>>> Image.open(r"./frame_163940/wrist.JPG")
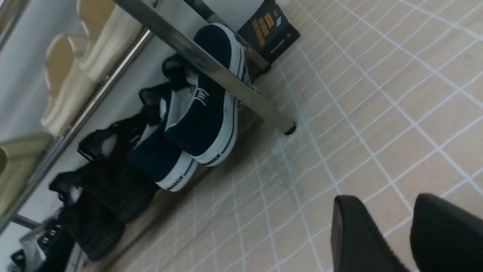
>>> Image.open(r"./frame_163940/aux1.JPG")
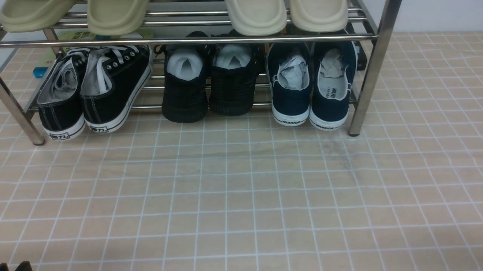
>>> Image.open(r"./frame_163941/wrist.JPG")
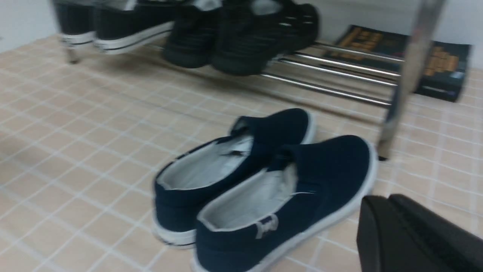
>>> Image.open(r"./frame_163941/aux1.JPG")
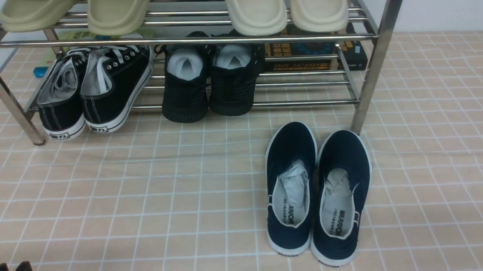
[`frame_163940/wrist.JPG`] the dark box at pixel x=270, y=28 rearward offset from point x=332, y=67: 0.179 metres
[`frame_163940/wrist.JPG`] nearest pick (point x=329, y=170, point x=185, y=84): point x=329, y=170
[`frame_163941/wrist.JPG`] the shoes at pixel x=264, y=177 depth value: 0.374 metres
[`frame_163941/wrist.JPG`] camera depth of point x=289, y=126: 0.450 metres
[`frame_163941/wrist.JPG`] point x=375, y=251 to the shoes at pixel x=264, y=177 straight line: 0.277 metres
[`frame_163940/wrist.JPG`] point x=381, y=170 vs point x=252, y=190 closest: point x=381, y=170
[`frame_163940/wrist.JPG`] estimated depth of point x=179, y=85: 0.463 metres
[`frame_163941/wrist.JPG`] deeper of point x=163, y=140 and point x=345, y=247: point x=163, y=140
